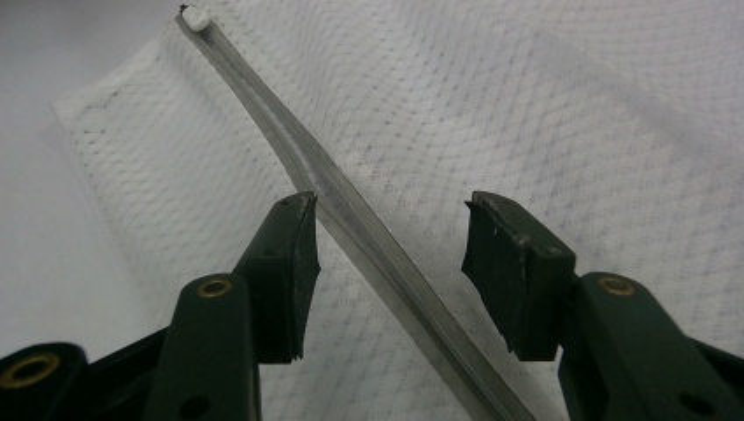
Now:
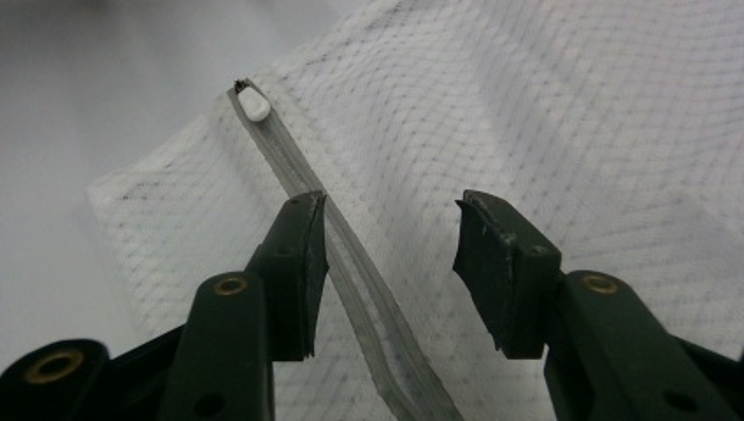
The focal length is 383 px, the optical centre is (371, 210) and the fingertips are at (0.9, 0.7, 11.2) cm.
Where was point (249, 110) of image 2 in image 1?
[190, 21]
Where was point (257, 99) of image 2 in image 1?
[197, 11]
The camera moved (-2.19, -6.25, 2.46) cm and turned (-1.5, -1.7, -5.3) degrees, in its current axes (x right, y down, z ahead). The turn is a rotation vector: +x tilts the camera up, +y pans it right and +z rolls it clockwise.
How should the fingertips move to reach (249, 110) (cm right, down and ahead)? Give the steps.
Match in image 1: (190, 21)
Lens distortion: small
Without the rotation = (190, 21) rotated by (1.5, 1.7, 5.3) degrees = (220, -5)
Parallax in y = -5 − 110 = -115 px
Pixels from centre = -5 − 210 = -215 px
Depth = (focal length × move down − pixels from centre × move ahead) ÷ parallax = (383 × (-6.25) − (-215) × 2.46) ÷ (-115) = (-2393.75 − (-528.9)) ÷ (-115) = -1864.85 ÷ (-115) = 16.2 cm
Right of the camera = (x − centre x) × depth ÷ focal length = (249 − 371) × 16.2 ÷ 383 = -5.2 cm
Down from the camera = (y − centre y) × depth ÷ focal length = (110 − 210) × 16.2 ÷ 383 = -4.2 cm
Offset = (right, down, depth) − fingertips = (-5.2, -4.2, 16.2) − (0.9, 0.7, 11.2) = (-6.1, -4.9, 5.0) cm
Between the fingers? no
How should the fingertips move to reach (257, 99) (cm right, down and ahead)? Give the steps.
Match in image 1: (197, 11)
Lens distortion: small
Without the rotation = (197, 11) rotated by (1.5, 1.7, 5.3) degrees = (228, -14)
Parallax in y = -14 − 99 = -113 px
Pixels from centre = -14 − 210 = -224 px
Depth = (focal length × move down − pixels from centre × move ahead) ÷ parallax = (383 × (-6.25) − (-224) × 2.46) ÷ (-113) = (-2393.75 − (-551.04)) ÷ (-113) = -1842.71 ÷ (-113) = 16.3 cm
Right of the camera = (x − centre x) × depth ÷ focal length = (257 − 371) × 16.3 ÷ 383 = -4.9 cm
Down from the camera = (y − centre y) × depth ÷ focal length = (99 − 210) × 16.3 ÷ 383 = -4.7 cm
Offset = (right, down, depth) − fingertips = (-4.9, -4.7, 16.3) − (0.9, 0.7, 11.2) = (-5.8, -5.4, 5.1) cm
Between the fingers? no
